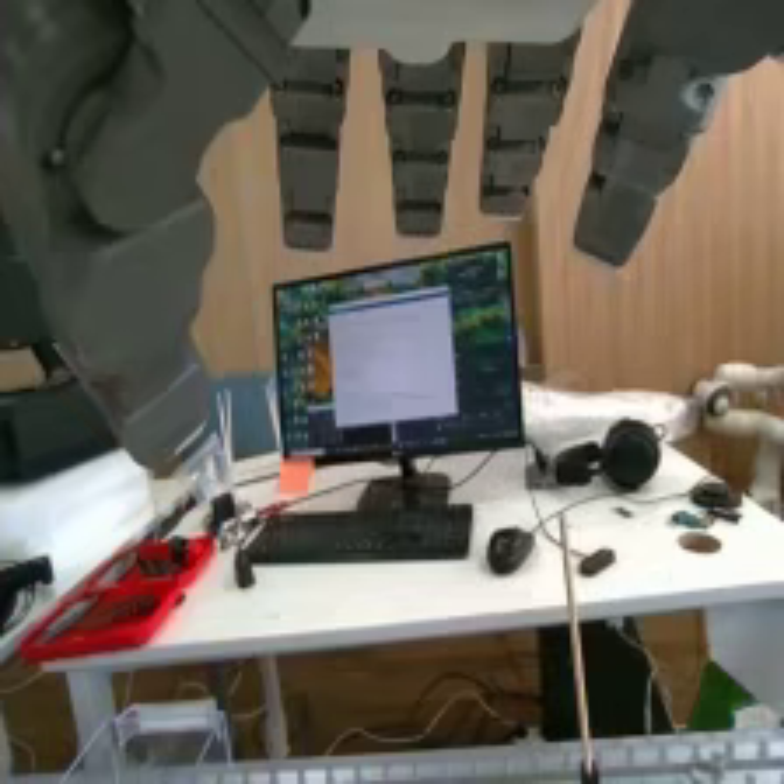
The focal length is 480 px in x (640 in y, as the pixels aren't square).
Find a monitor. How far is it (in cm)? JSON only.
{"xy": [397, 358], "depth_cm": 105.0}
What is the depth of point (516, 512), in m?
0.950
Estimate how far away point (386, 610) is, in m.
0.729
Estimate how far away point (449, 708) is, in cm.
162.8
